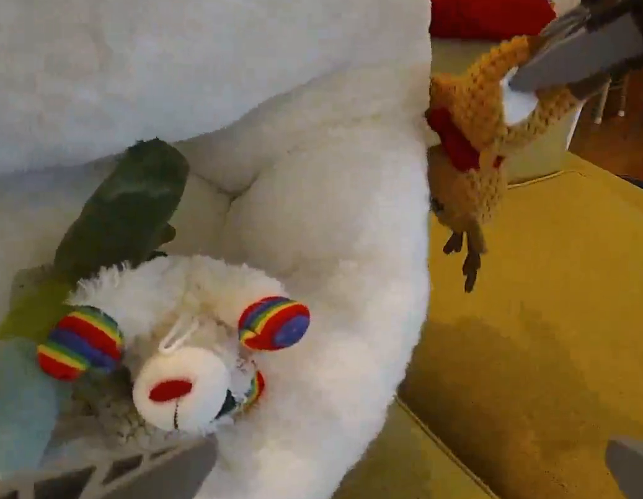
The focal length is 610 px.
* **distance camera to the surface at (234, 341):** 27.6 cm
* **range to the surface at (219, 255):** 45.3 cm
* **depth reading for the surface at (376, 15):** 34.4 cm
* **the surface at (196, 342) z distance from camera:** 26.4 cm
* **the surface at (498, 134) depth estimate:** 36.1 cm
